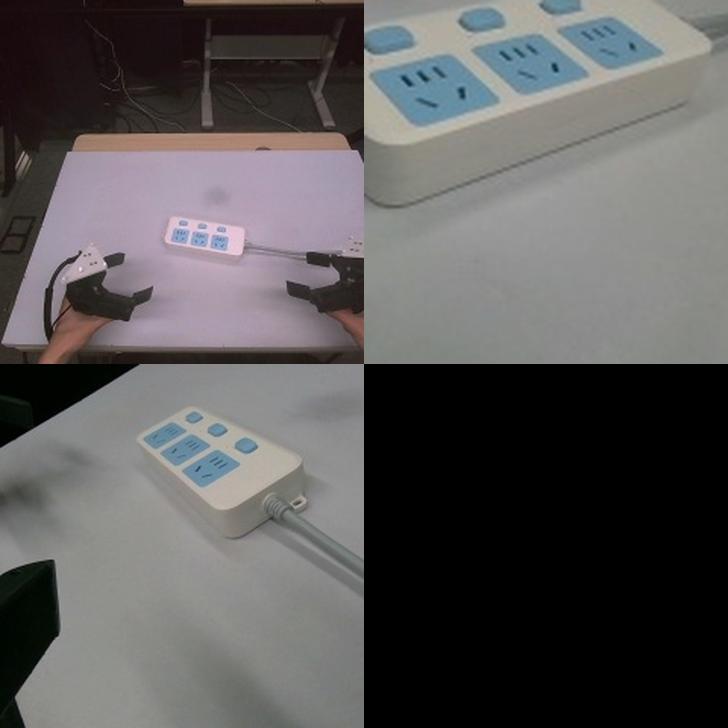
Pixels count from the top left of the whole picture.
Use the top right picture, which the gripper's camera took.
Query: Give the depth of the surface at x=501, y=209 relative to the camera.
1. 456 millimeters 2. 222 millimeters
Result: 2. 222 millimeters
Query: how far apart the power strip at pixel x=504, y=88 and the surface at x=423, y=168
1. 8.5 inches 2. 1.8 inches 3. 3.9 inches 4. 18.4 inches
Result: 2. 1.8 inches
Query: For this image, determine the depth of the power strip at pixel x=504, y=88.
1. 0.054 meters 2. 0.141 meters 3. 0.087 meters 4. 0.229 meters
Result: 4. 0.229 meters
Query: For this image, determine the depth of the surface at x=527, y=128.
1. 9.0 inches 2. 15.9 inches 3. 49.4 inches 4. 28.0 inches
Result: 1. 9.0 inches
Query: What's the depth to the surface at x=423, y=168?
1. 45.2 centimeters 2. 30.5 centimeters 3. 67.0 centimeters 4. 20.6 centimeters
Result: 4. 20.6 centimeters
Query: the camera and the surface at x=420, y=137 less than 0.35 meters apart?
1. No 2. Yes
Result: 2. Yes
